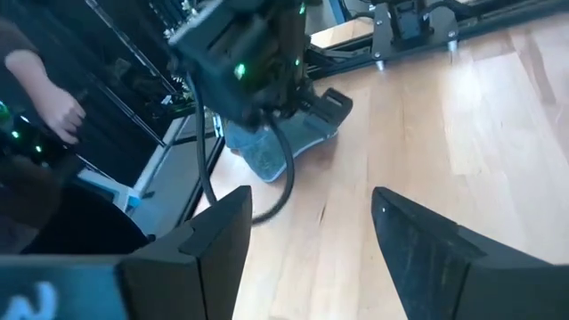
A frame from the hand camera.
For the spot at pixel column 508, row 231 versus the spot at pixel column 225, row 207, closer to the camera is the spot at pixel column 225, row 207.
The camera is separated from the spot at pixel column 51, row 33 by 2041 mm.
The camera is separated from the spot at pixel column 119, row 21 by 2533 mm.
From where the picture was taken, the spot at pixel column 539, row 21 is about 384 mm away.
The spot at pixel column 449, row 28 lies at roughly 427 mm from the camera.
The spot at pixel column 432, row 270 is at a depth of 70 mm.
